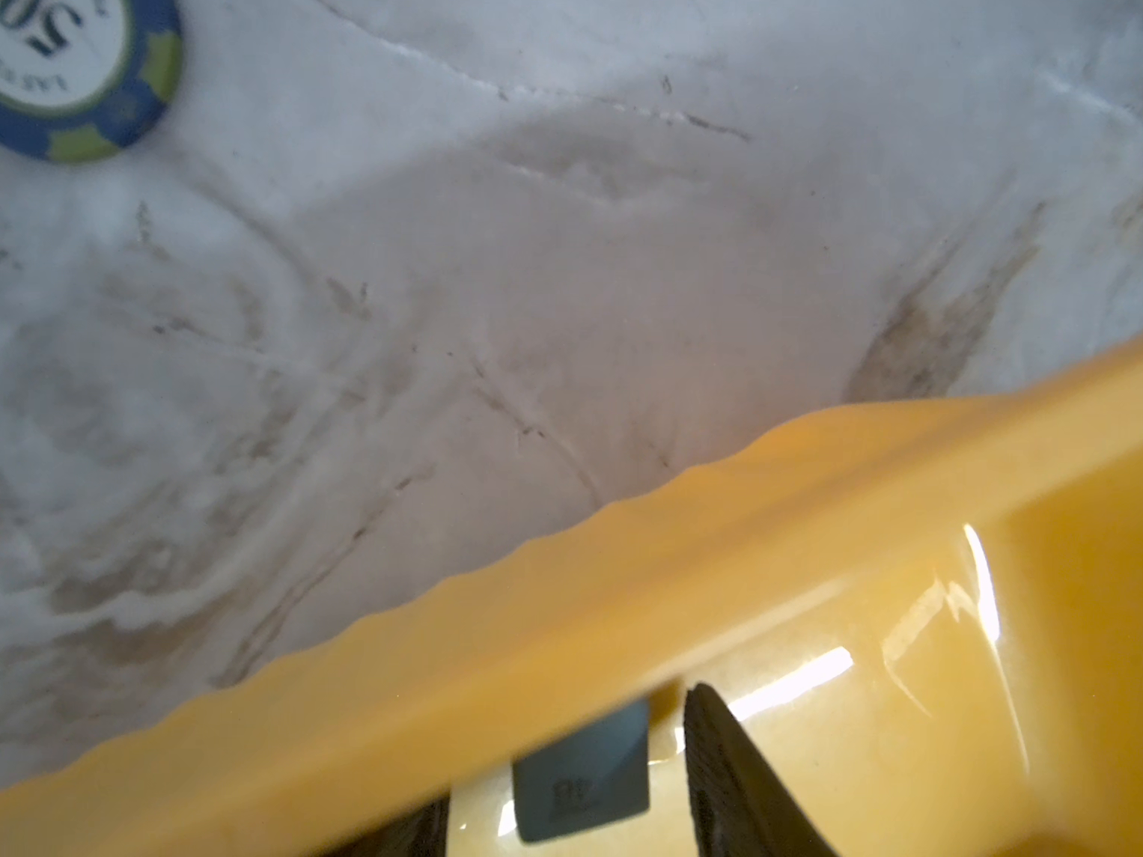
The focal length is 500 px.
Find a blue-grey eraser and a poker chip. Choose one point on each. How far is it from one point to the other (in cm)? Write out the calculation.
Blue-grey eraser: pixel (584, 783), depth ≈ 8.9 cm
Poker chip: pixel (39, 53), depth ≈ 8.0 cm
Gap in the image plane ≈ 14.3 cm
Depth gap = 8.9 − 8.0 = 0.9 cm
Distance = √(gap in the image plane² + depth gap²) = √(14.3² + 0.9²) = 14.3 cm
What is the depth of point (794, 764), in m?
0.10
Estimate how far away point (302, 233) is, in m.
0.09
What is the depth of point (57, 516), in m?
0.09
